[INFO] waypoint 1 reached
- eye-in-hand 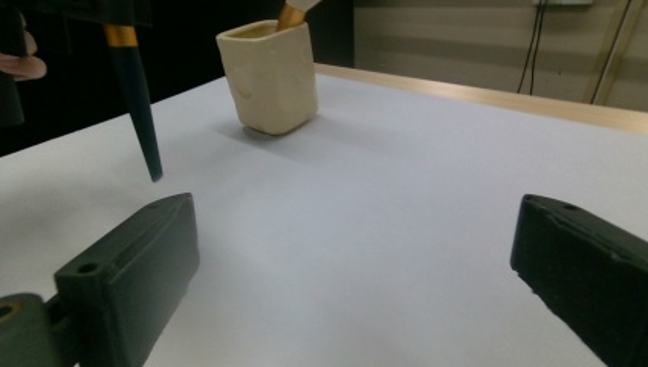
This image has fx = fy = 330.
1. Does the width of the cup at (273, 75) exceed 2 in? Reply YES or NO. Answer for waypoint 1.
YES
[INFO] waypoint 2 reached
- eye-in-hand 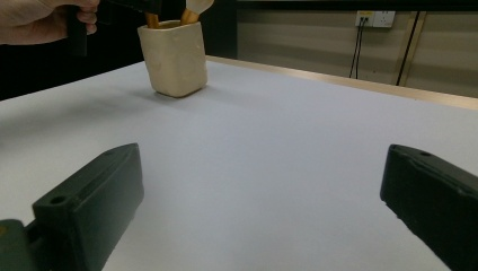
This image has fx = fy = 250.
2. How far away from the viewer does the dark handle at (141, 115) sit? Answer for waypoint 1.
Around 8.9 in.
